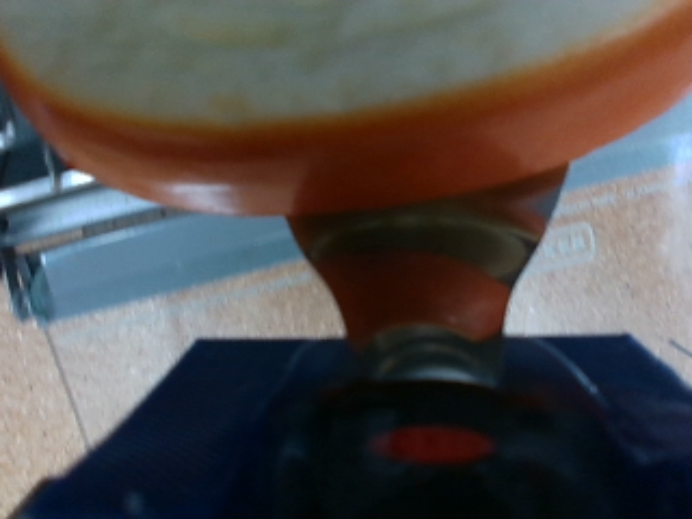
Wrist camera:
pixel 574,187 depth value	206 mm
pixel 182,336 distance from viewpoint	269 mm
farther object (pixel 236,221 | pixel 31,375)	pixel 31,375
